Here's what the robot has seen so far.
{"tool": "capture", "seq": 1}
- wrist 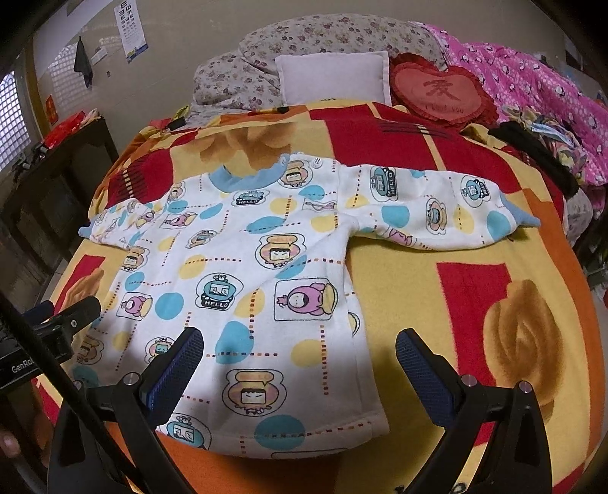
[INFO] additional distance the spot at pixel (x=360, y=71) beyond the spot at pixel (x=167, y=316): 39.3cm.
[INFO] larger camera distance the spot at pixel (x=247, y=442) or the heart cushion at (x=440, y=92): The heart cushion at (x=440, y=92).
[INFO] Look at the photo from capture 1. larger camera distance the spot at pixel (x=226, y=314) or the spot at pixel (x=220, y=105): The spot at pixel (x=220, y=105).
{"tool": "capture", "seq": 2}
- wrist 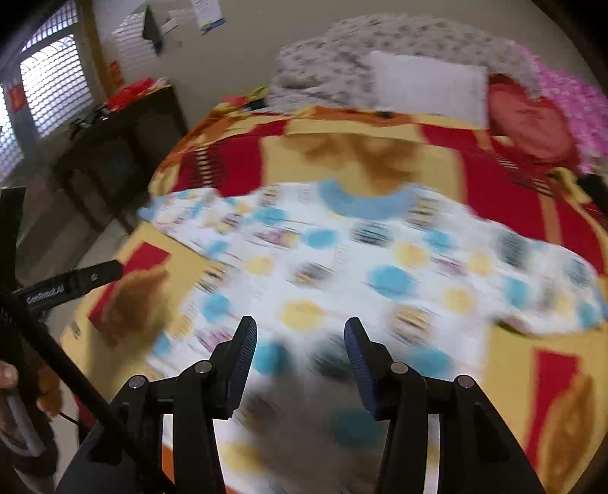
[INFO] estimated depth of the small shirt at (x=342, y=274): 19.1cm.
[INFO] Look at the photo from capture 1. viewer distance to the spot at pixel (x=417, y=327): 15.1cm.
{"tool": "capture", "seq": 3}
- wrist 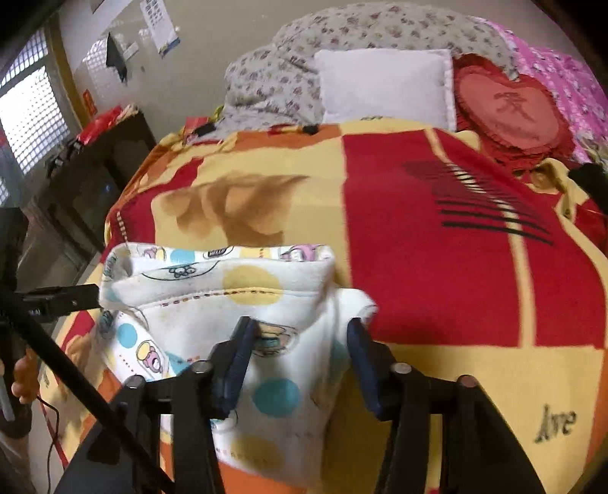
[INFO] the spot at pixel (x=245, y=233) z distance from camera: 19.6cm.
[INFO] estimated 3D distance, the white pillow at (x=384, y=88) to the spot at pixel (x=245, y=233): 54.8cm.
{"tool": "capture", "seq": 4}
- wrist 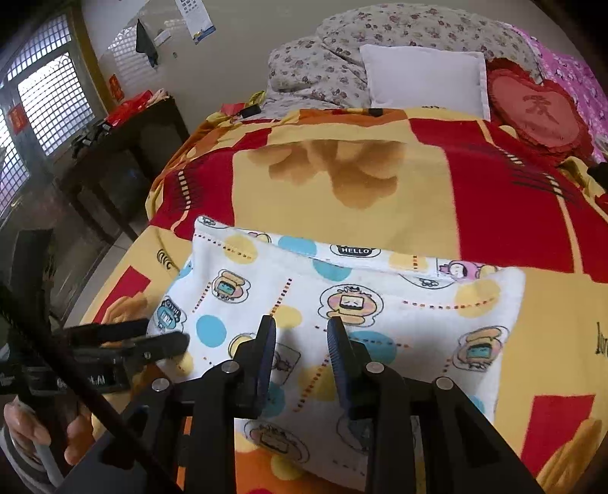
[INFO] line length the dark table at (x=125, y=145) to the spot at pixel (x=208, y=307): 165.2cm.
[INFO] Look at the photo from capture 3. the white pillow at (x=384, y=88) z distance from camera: 44.0cm.
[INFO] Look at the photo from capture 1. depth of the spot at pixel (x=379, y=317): 16.2cm.
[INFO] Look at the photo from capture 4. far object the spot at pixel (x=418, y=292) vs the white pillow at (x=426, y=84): The white pillow at (x=426, y=84).
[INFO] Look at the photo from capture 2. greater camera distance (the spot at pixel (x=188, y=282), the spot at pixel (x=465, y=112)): The spot at pixel (x=465, y=112).
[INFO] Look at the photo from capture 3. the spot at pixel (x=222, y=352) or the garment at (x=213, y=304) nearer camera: The spot at pixel (x=222, y=352).
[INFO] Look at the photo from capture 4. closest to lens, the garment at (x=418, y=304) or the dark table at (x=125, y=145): The garment.
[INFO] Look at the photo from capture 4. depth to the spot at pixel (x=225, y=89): 108.5cm.
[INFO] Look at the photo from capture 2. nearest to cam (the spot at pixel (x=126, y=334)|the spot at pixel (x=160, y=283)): The spot at pixel (x=126, y=334).
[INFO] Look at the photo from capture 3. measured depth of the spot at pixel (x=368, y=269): 15.2cm.
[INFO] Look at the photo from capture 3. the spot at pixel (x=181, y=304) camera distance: 13.7cm.
